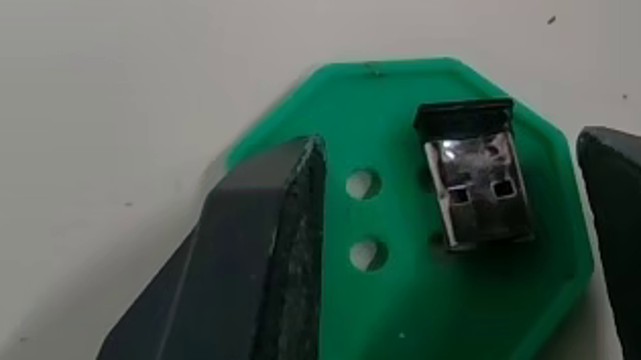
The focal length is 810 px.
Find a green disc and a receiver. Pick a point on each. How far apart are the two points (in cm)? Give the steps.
Green disc: pixel (428, 253), depth ≈ 10.2 cm
Receiver: pixel (479, 184), depth ≈ 10.4 cm
Gap across the image ≈ 1.1 cm
Depth gap = 10.4 − 10.2 = 0.2 cm
Total distance = √(gap across the image² + depth gap²) = √(1.1² + 0.2²) = 1.1 cm
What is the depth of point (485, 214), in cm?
10.2
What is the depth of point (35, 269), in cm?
10.3
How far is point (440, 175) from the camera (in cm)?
10.4
